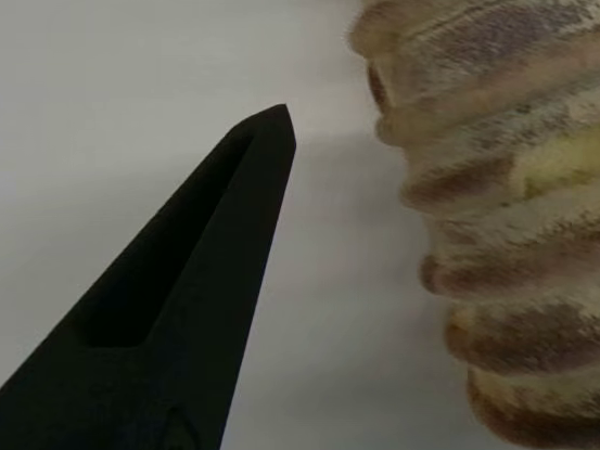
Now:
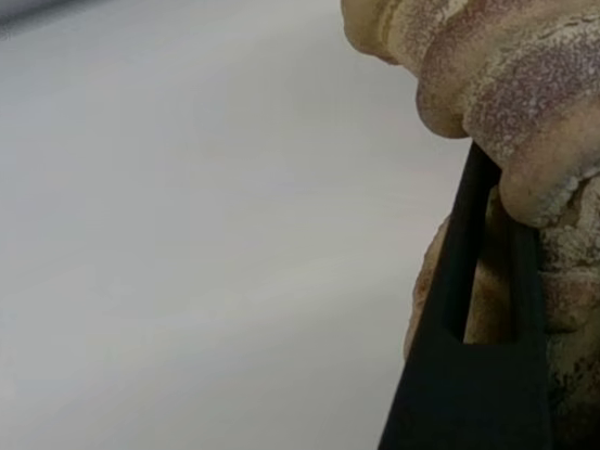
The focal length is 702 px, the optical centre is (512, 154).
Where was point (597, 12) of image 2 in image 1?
moved
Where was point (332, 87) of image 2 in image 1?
out of view
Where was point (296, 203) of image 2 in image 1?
out of view
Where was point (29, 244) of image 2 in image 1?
out of view
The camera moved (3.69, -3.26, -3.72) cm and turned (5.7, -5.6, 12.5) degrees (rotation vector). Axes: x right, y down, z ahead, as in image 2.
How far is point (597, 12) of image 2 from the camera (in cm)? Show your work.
Match in image 1: it moved, so can't triangulate
Depth ≈ 8.7 cm
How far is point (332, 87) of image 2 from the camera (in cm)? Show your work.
Match in image 1: out of view, so can't triangulate
Depth ≈ 21.4 cm
